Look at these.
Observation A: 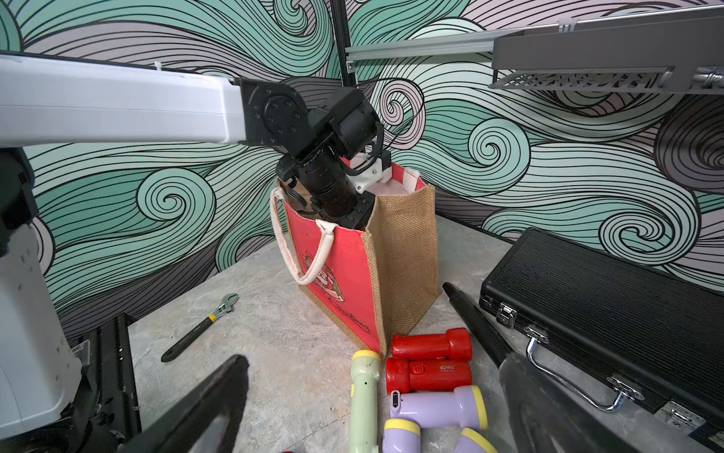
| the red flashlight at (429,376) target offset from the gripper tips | Right 0.086 metres / down 0.259 metres / forward 0.175 metres |
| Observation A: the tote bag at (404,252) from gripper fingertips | 0.324 metres |
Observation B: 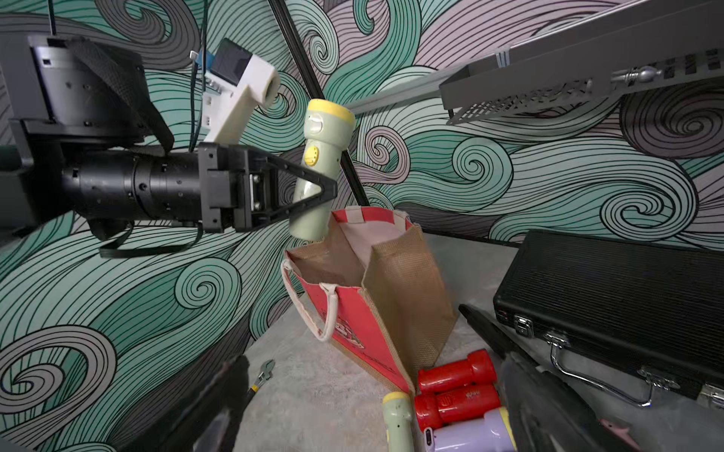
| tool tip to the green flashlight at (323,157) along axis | 0.180 metres |
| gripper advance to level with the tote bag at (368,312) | 0.199 metres |
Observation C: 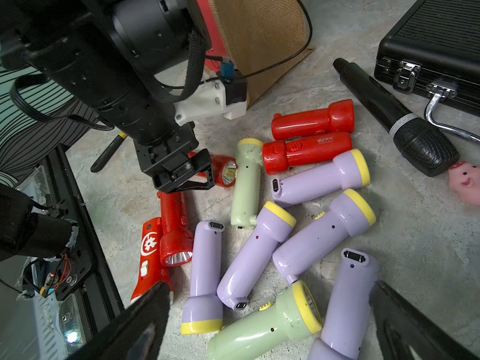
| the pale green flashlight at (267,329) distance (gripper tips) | 0.144 metres |
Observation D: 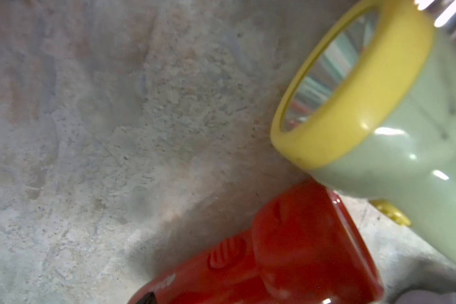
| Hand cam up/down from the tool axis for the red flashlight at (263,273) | Up |
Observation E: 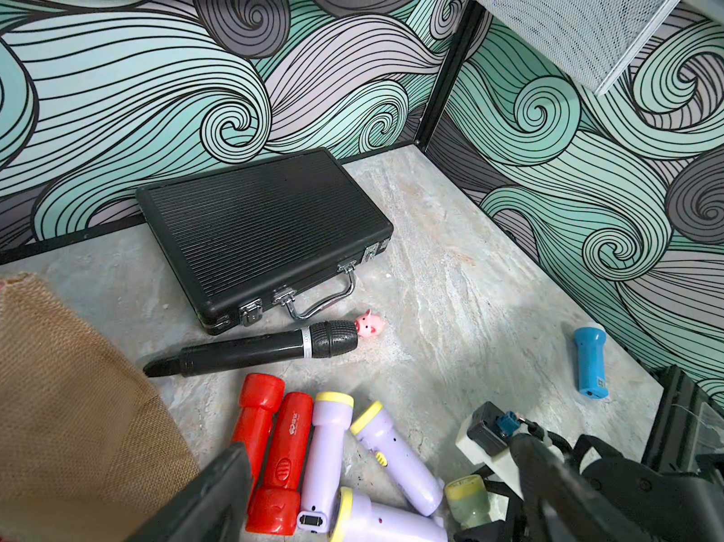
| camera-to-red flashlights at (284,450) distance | 0.313 metres |
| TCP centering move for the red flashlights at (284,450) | Left 0.102 metres / down 0.203 metres |
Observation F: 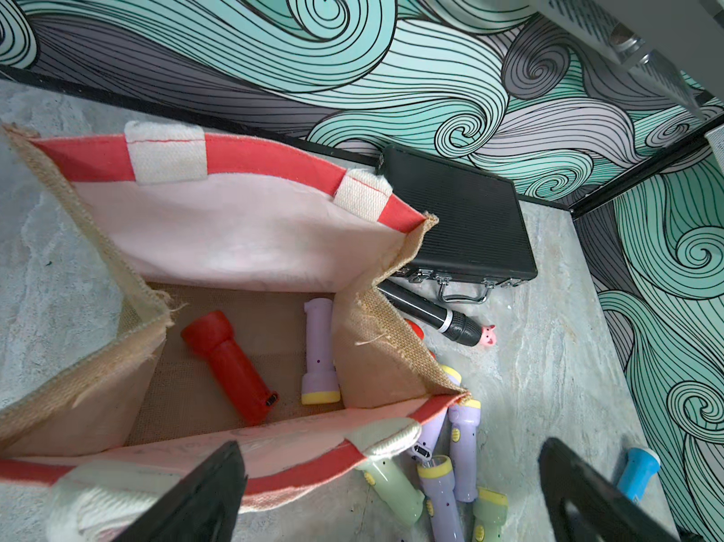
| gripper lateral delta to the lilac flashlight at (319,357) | Left 0.085 metres |
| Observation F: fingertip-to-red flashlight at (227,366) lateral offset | Left 0.172 metres |
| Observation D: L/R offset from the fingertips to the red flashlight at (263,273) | Right 0.006 metres |
